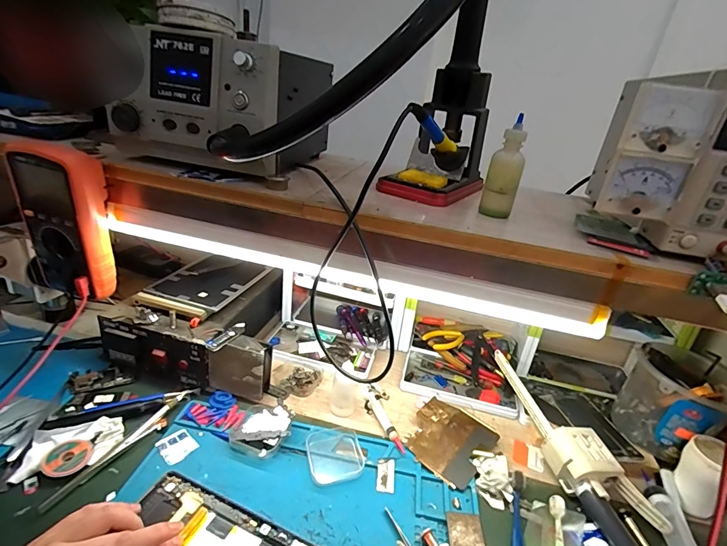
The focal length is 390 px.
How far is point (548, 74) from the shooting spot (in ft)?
4.123

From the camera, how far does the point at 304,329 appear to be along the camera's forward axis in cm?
72.0

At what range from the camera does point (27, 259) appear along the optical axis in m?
0.519

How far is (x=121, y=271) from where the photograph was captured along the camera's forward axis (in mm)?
767

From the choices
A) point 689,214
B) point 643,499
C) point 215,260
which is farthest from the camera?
point 215,260

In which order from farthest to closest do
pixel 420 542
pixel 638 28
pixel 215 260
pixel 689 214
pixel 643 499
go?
pixel 638 28 > pixel 215 260 > pixel 643 499 > pixel 420 542 > pixel 689 214

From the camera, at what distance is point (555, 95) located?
126.4cm

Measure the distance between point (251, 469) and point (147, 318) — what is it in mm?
248

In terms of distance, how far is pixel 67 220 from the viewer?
16.92 inches

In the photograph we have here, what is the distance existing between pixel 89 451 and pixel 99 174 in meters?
0.309

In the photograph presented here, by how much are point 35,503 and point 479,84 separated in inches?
25.80

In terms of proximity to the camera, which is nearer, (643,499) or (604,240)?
(604,240)

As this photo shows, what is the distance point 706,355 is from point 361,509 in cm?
52.6

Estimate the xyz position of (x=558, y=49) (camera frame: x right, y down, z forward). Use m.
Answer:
(0.611, -0.702, 1.217)

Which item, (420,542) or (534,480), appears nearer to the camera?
(420,542)

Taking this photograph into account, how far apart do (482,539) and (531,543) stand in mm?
54

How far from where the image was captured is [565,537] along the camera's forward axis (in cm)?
40.4

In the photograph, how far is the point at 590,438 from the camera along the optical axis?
0.487 m

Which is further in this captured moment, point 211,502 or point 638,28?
point 638,28

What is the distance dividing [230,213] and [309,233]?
93 millimetres

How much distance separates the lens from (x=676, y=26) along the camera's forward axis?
108.1 cm

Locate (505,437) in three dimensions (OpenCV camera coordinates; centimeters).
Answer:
(19.8, 22.9, 54.0)

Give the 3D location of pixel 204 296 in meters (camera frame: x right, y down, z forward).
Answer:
(-0.238, 0.036, 0.580)
